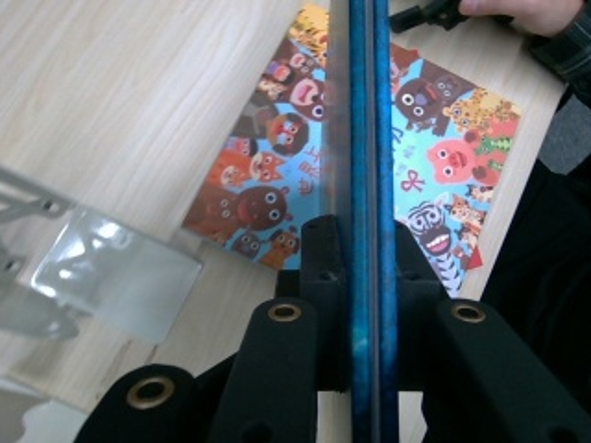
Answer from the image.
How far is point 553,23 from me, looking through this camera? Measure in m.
0.396 metres
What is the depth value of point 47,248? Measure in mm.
388 millimetres
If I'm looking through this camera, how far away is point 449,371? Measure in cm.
6.5 centimetres
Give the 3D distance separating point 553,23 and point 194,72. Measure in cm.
37.6 centimetres
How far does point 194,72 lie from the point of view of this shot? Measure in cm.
43.1 centimetres
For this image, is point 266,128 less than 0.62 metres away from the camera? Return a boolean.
true
